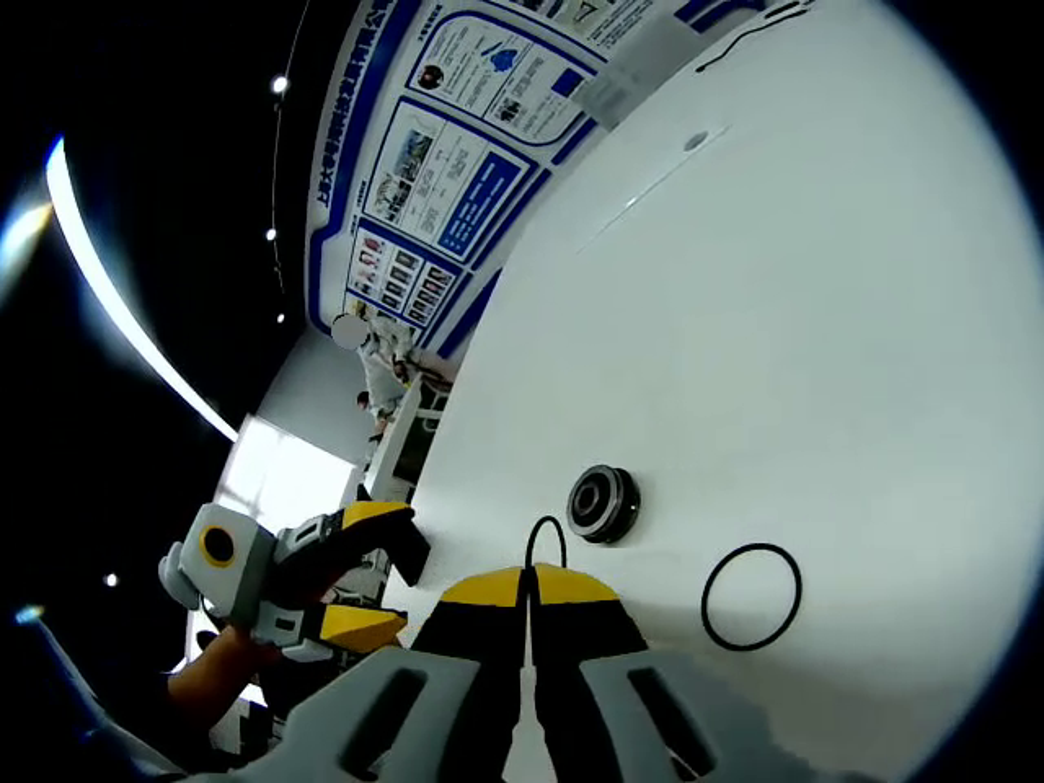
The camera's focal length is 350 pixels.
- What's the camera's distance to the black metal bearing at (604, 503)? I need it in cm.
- ~17.0 cm.
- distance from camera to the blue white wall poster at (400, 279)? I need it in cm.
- ~294.7 cm.
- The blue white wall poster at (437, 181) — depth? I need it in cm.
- ~200.8 cm.
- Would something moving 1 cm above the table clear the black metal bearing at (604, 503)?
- No.
